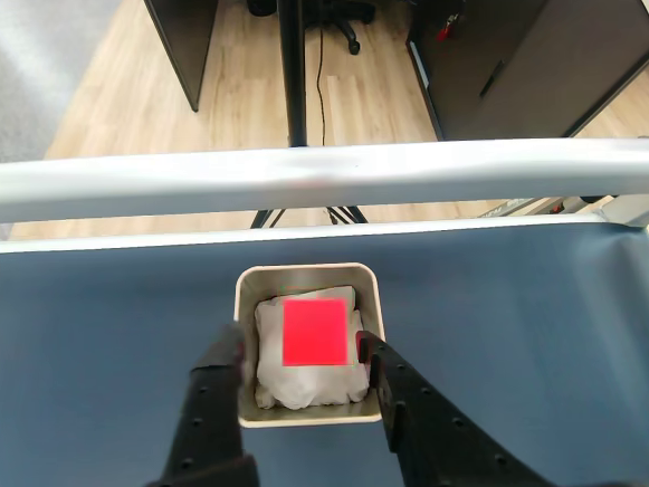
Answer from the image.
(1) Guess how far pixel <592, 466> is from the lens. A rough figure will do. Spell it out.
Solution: Nineteen centimetres.
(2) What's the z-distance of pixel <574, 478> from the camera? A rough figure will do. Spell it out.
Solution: Nineteen centimetres.
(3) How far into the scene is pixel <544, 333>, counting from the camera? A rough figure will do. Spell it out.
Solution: Twenty-three centimetres.
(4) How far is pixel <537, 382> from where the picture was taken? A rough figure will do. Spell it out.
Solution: Twenty-one centimetres.
